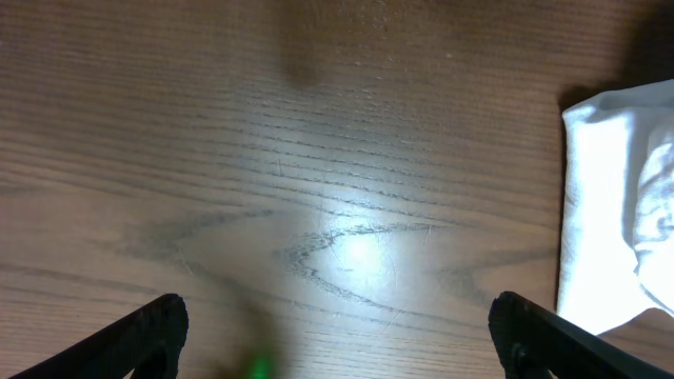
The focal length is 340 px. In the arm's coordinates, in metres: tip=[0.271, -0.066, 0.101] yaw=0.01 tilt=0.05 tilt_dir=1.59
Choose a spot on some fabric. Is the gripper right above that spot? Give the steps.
Fabric: pixel (616, 280)
Where the gripper would land: (338, 172)
Offset right in the picture: about 0.185 m
Offset up in the picture: about -0.073 m
Picture right, in the arm's axes = (cos(yaw), sin(yaw)) = (cos(0.01), sin(0.01)) = (1.000, 0.010)
Picture up, in the arm's axes = (-sin(yaw), cos(yaw)) = (-0.010, 1.000)
Move = offset right * picture right + offset up * picture up = 0.185 * (1.000, 0.010) + (-0.073) * (-0.010, 1.000) = (0.186, -0.071) m
New position = tip + move = (0.271, -0.066) + (0.186, -0.071) = (0.457, -0.137) m
Distance to move = sqrt(0.186^2 + (-0.071)^2) = 0.199 m
Lined up (within 0.02 m)? 0.199 >= 0.02, so no
